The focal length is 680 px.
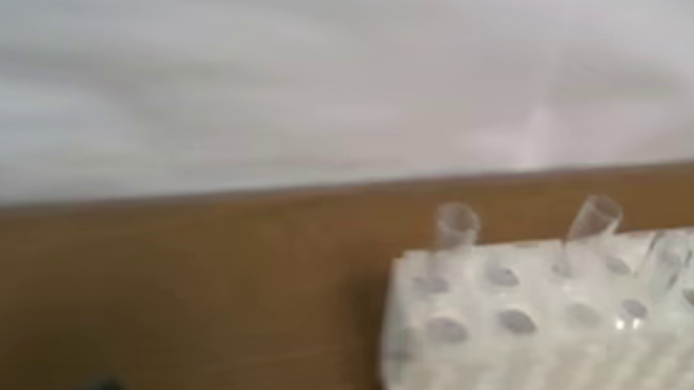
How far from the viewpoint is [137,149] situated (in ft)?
1.362

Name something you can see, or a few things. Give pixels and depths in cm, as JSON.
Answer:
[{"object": "wooden table", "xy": [118, 296], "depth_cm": 39.4}, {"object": "white rack", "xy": [577, 357], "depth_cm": 28.5}]

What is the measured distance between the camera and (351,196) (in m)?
0.453

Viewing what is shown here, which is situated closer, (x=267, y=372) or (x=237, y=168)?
(x=267, y=372)

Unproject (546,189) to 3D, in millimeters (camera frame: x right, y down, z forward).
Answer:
(140, -4, 461)

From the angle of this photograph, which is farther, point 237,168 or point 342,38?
point 237,168

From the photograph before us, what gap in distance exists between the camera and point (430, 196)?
0.454 meters

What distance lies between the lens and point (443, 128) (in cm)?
42.7

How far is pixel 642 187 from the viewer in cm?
47.0

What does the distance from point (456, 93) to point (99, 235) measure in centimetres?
22.5

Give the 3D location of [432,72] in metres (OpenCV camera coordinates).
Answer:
(0.051, -0.072, 0.397)

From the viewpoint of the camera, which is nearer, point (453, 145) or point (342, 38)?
point (342, 38)

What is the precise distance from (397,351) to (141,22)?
206mm

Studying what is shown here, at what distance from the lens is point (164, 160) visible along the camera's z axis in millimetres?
424

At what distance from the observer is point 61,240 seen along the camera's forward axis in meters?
0.419

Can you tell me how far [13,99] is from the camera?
38.2cm

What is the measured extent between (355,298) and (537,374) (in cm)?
13.2

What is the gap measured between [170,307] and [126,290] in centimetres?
2.7
